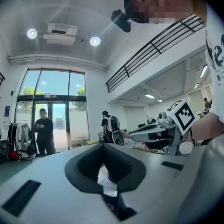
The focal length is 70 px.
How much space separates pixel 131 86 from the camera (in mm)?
3219

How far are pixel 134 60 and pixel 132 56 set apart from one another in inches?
13.46

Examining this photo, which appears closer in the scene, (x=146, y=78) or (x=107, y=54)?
(x=146, y=78)

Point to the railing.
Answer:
[155,41]

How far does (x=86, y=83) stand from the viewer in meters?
3.983

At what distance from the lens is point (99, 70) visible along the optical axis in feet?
15.789

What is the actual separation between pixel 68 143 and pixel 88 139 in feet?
3.804

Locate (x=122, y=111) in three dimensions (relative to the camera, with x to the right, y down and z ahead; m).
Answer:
(0.835, -0.053, 5.370)

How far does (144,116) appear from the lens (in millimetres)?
7369

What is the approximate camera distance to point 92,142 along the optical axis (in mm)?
2974

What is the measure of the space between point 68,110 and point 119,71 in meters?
3.861

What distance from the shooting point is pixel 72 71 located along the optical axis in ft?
12.473

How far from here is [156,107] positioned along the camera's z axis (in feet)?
23.471

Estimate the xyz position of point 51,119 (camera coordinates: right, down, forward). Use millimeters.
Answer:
(-3142, 399, 2643)

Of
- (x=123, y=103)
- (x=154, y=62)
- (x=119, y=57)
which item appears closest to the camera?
(x=154, y=62)

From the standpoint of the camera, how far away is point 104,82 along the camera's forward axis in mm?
4863

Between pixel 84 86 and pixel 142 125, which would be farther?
pixel 142 125

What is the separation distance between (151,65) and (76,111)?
4413 millimetres
